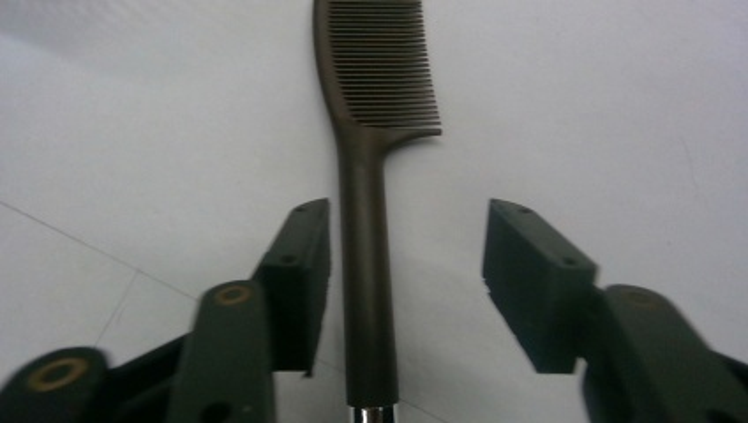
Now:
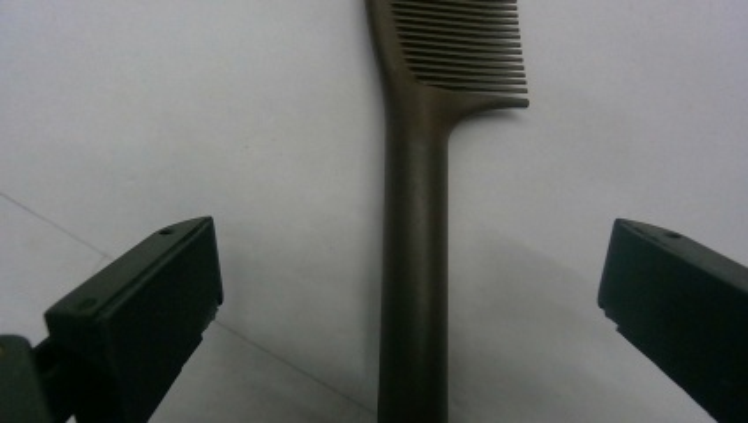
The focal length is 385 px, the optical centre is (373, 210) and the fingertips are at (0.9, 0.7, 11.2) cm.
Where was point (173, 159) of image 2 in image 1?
[186, 196]
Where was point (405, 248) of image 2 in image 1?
[355, 241]
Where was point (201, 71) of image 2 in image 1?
[202, 130]
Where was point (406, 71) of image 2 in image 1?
[349, 118]
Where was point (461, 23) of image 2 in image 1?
[387, 79]
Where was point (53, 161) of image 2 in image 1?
[98, 205]
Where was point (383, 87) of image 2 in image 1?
[334, 130]
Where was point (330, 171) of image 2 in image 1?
[301, 194]
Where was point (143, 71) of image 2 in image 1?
[160, 133]
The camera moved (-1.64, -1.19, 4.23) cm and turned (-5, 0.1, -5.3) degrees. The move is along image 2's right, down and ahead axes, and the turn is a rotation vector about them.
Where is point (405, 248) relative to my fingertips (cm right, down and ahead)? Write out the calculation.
In image 1: (355, 241)
Lens distortion: small
Without the rotation = (355, 241) rotated by (5, -0.1, 5.3) degrees = (353, 206)
Parallax in x = 353 − 405 = -52 px
Pixels from centre = 353 − 373 = -20 px
Depth = (focal length × move right − pixels from centre × move ahead) / parallax = (385 × (-1.64) − (-20) × 4.23) / (-52) = (-631.4 − (-84.6)) / (-52) = -546.8 / (-52) = 10.5 cm
Right of the camera = (x − centre x) × depth / focal length = (405 − 373) × 10.5 / 385 = 0.9 cm
Down from the camera = (y − centre y) × depth / focal length = (248 − 210) × 10.5 / 385 = 1.0 cm
From the fingertips = (right, down, depth) − fingertips = (0.9, 1.0, 10.5) − (0.9, 0.7, 11.2) = (0.0, 0.3, -0.7) cm
Between the fingers? yes
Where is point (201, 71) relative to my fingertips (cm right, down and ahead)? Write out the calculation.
In image 1: (202, 130)
Lens distortion: small
Without the rotation = (202, 130) rotated by (5, -0.1, 5.3) degrees = (207, 78)
Parallax in y = 78 − 71 = 7 px, too small to triangulate
Depth ≈ 12.5 cm
Right of the camera = (x − centre x) × depth / focal length = (201 − 373) × 12.5 / 385 = -5.6 cm
Down from the camera = (y − centre y) × depth / focal length = (71 − 210) × 12.5 / 385 = -4.5 cm
From the fingertips = (right, down, depth) − fingertips = (-5.6, -4.5, 12.5) − (0.9, 0.7, 11.2) = (-6.5, -5.2, 1.3) cm
Between the fingers? no
